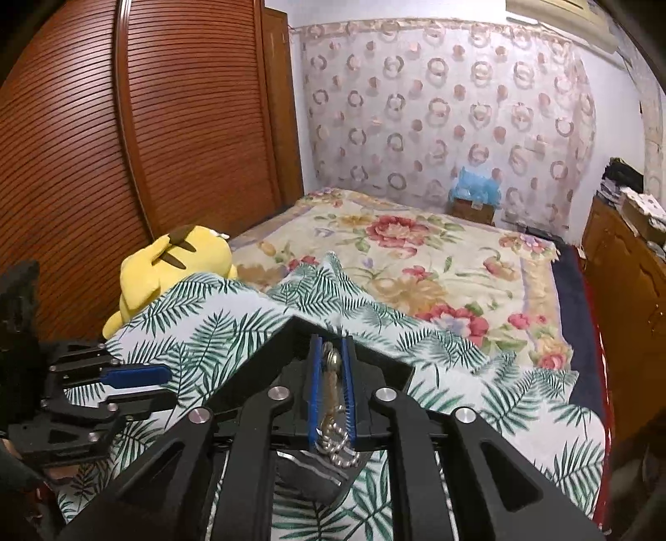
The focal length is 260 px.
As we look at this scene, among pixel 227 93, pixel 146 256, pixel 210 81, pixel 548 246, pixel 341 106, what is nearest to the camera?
pixel 146 256

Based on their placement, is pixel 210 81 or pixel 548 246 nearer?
pixel 210 81

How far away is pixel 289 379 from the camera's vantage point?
9.1 centimetres

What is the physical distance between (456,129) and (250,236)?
1561 mm

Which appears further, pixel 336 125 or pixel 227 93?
pixel 336 125

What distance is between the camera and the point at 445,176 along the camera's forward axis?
5.492ft

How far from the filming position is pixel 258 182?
1.164m

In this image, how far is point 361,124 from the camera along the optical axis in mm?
1737

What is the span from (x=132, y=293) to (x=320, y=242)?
0.721 m

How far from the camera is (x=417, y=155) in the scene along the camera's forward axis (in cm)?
168.6

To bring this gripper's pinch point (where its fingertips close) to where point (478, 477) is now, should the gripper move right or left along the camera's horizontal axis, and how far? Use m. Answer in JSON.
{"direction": "right", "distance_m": 0.035}

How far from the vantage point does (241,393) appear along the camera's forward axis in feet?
0.682

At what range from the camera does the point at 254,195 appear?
1.169 meters

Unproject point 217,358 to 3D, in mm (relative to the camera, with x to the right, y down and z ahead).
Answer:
(-138, 94, 280)

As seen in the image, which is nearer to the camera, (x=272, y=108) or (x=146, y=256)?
(x=146, y=256)

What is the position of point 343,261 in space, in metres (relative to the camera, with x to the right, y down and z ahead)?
(0.041, -0.071, 0.919)

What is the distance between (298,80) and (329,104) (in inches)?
14.92

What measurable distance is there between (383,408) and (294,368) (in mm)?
41

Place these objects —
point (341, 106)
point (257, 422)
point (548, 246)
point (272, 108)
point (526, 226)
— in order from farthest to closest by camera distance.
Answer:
1. point (341, 106)
2. point (526, 226)
3. point (272, 108)
4. point (548, 246)
5. point (257, 422)

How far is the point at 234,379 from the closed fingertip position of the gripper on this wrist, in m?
0.119

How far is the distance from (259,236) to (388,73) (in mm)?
1552

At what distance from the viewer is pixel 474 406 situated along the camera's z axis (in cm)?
20.0

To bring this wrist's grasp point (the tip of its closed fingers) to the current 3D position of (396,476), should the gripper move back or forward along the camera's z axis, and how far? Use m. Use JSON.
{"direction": "back", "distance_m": 0.080}

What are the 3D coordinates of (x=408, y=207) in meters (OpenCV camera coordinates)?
(0.400, -0.378, 1.254)

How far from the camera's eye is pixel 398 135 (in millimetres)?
1660

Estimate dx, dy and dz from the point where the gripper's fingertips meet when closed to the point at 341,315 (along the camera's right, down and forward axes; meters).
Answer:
(0.022, 0.048, 0.491)

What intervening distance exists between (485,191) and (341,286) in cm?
146.9
